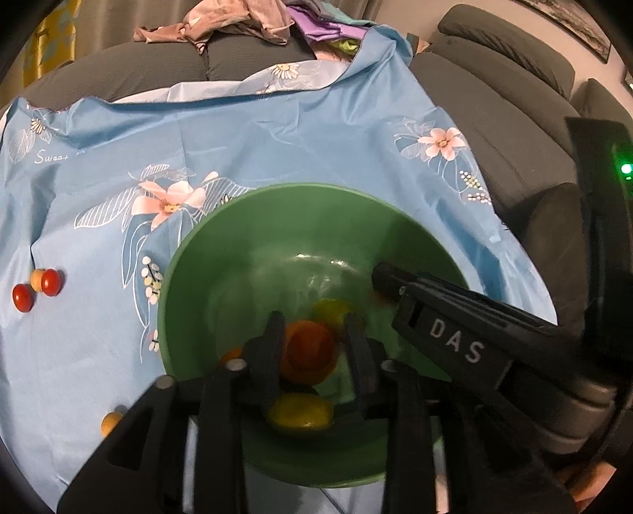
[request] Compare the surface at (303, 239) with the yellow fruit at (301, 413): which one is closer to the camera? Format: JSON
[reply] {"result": "yellow fruit at (301, 413)"}
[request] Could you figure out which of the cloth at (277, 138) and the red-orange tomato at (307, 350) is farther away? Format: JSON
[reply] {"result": "cloth"}
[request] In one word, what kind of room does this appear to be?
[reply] Lounge
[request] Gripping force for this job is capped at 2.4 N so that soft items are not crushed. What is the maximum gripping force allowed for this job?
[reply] The maximum gripping force is 2.4 N.
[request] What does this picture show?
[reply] A black gripper reaches over a green bowl holding red and yellow tomato-like fruits, with a few more small ones lying on a flowered cloth in front of a dark sofa.
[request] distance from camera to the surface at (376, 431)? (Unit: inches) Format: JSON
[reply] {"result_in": 5.1}
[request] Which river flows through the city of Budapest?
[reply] The Danube
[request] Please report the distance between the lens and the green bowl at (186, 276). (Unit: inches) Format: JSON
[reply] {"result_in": 5.2}
